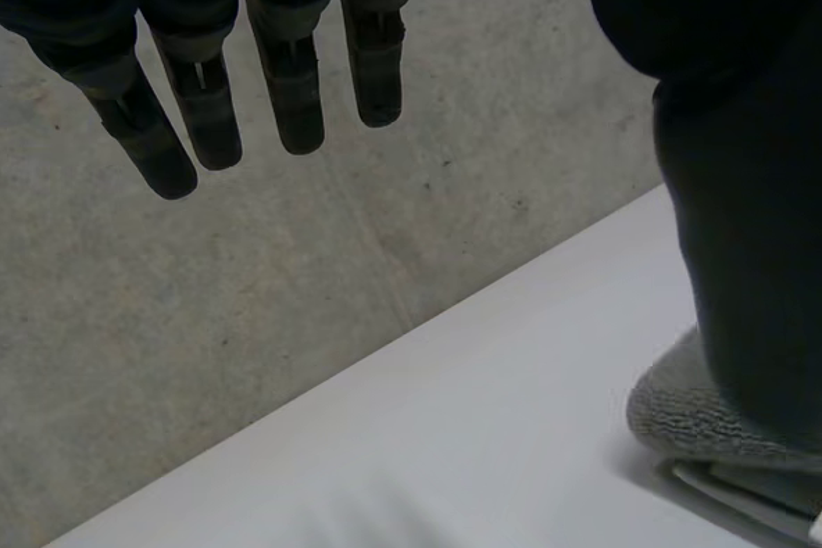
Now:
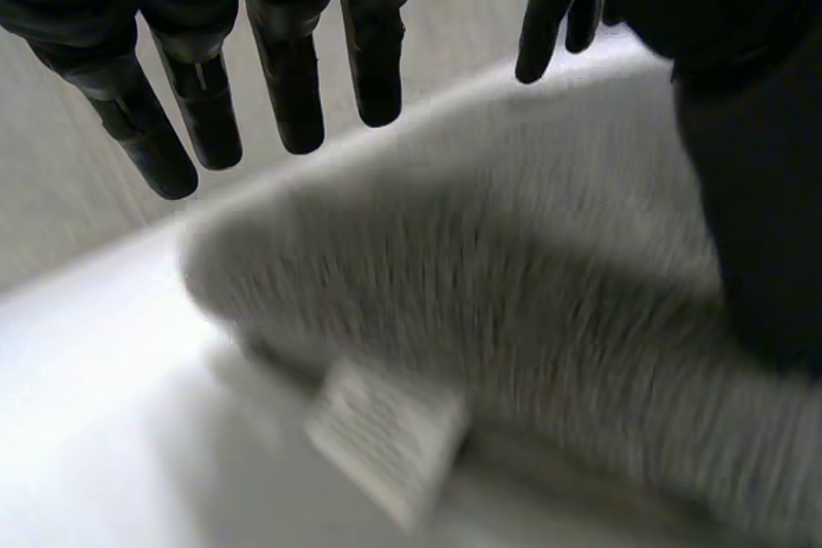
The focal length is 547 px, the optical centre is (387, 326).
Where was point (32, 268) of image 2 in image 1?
[328, 364]
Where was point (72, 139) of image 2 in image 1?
[361, 257]
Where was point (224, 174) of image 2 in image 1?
[474, 275]
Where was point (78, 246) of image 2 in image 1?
[361, 344]
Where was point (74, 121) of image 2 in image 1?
[363, 242]
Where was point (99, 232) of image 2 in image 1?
[376, 332]
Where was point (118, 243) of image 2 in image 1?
[392, 341]
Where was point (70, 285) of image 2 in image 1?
[367, 380]
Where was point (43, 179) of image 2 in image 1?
[339, 291]
